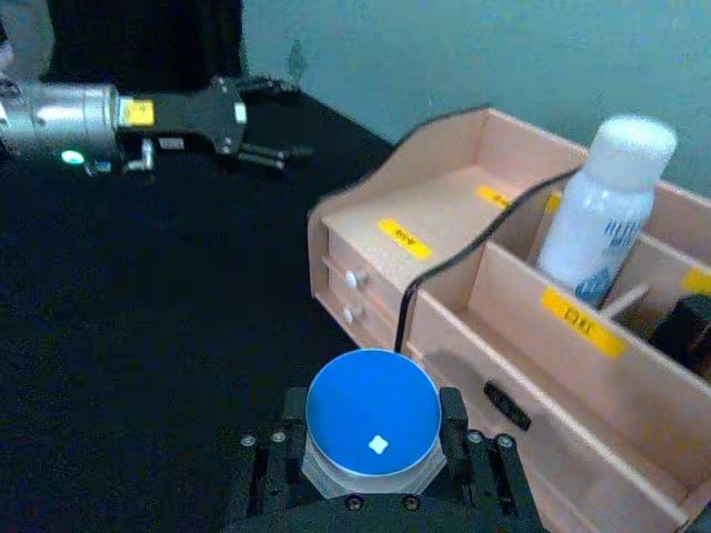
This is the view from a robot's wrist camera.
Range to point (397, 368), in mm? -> around 161 mm
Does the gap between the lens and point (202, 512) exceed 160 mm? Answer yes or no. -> yes
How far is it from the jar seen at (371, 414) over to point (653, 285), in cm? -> around 21 cm
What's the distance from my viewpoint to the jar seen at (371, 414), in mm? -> around 153 mm
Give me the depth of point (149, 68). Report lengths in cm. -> around 86 cm
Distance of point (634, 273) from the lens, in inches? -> around 11 in
